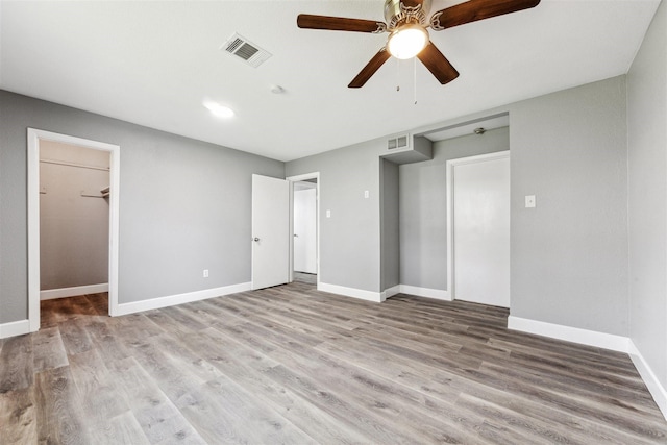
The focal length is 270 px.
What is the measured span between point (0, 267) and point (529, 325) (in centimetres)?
542

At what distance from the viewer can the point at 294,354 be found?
2.34 m

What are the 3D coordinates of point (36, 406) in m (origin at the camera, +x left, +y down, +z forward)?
(1.84, 1.14, 1.65)

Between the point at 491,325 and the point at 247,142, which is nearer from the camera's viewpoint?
the point at 491,325

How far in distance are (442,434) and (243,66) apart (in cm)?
295

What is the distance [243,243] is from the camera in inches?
185

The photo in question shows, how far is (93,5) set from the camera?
167cm

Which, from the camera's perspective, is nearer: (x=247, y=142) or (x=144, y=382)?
(x=144, y=382)

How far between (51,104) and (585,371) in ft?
18.7

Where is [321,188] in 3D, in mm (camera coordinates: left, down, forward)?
(217, -624, 4820)

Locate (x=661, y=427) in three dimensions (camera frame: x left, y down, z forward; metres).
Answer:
(-1.81, 1.13, 1.47)

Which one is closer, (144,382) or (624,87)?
(144,382)

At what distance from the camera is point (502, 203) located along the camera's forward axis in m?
3.66

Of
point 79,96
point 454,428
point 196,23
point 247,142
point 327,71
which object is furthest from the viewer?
point 247,142

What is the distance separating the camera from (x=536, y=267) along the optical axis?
2756mm

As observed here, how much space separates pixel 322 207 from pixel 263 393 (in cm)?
336

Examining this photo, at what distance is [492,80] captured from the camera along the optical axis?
8.15 feet

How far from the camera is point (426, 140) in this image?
13.3 feet

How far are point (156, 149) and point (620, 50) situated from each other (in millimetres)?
4991

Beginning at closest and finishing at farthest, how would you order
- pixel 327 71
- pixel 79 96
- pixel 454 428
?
1. pixel 454 428
2. pixel 327 71
3. pixel 79 96

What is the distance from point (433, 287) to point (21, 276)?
5.05 metres

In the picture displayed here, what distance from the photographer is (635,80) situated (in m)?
2.14

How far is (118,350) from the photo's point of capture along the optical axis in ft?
7.89
